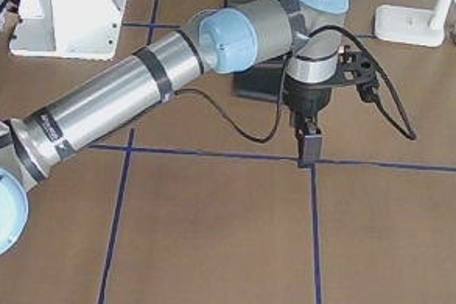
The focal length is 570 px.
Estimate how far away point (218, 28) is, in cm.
69.1
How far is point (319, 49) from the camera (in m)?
0.76
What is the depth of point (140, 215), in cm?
115.9
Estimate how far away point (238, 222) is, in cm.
115.2
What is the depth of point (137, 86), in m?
0.79
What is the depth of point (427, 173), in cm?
122.1
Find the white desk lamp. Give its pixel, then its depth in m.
(389, 22), 1.455 m
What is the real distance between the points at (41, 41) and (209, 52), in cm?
82.7
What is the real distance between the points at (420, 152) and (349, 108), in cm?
18.5
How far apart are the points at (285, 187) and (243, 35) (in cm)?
55.6
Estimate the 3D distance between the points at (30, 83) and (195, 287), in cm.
65.4
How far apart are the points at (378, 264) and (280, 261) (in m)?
0.19
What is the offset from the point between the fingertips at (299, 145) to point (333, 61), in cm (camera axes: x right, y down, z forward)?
1.8, -10.8, -17.3
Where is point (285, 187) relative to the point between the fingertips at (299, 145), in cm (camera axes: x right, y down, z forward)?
0.9, 7.8, 23.3
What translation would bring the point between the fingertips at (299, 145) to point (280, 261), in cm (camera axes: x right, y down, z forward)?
-1.3, 21.5, 13.6
